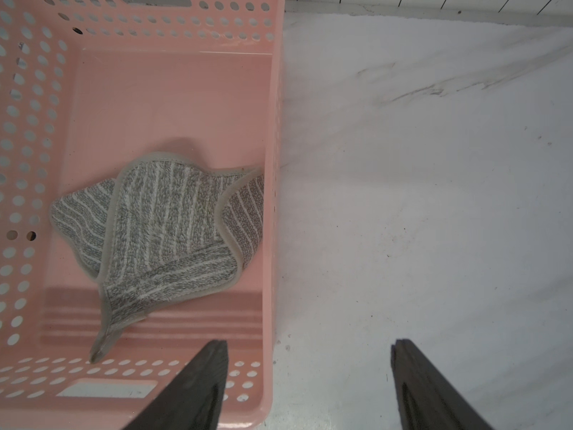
**How far off is the pink basket at pixel column 109, row 81 from the fingertips in each gripper direction? Use centimeters. No need to be exact.**
Left by 24 cm, then up by 9 cm, then forward by 25 cm.

